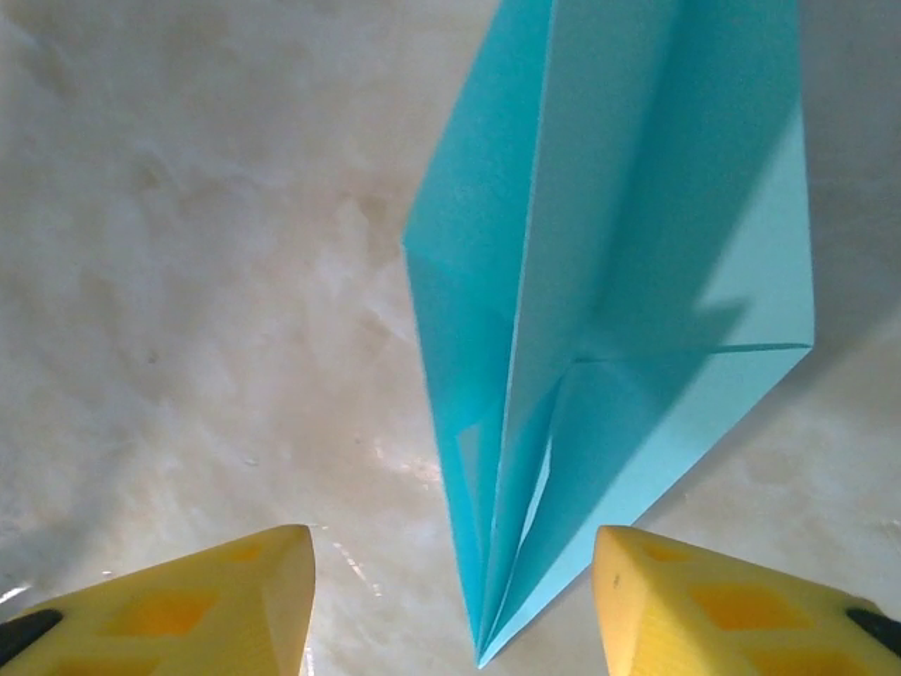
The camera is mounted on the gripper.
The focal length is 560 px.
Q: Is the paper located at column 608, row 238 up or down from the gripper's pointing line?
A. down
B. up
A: B
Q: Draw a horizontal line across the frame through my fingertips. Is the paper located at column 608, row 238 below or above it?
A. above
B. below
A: A
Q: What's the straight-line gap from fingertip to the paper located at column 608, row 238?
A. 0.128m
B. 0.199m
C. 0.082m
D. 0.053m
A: C
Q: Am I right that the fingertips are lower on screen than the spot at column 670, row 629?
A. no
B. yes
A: A
